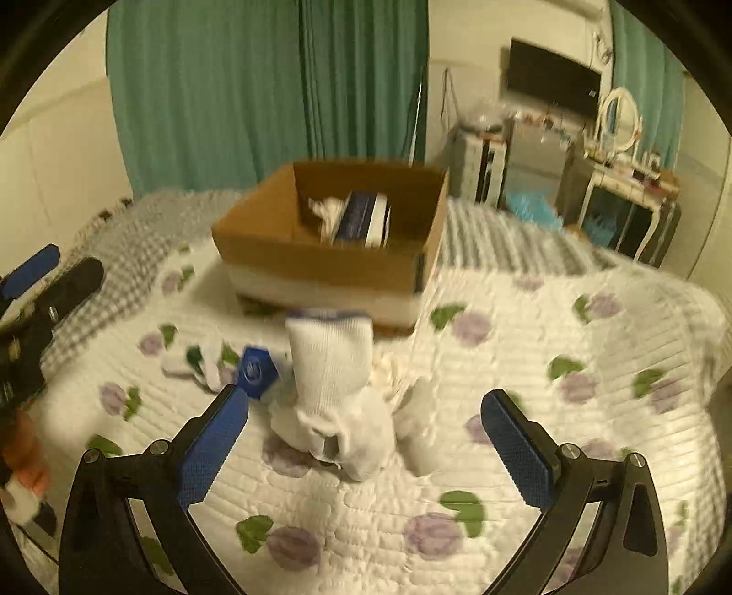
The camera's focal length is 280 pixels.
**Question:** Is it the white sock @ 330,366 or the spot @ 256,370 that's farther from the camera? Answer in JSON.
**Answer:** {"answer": "spot @ 256,370"}

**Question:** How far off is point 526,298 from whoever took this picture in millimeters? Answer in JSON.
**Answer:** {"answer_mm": 310}

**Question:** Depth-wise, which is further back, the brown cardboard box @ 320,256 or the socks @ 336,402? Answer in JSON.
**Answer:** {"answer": "brown cardboard box"}

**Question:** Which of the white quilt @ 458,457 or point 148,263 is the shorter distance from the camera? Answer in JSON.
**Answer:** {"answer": "white quilt @ 458,457"}

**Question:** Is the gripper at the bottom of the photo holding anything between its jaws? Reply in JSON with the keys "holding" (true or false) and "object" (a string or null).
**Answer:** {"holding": false, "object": null}

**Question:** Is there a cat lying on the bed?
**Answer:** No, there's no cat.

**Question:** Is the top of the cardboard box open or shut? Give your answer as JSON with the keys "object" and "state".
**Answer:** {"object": "cardboard box", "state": "open"}

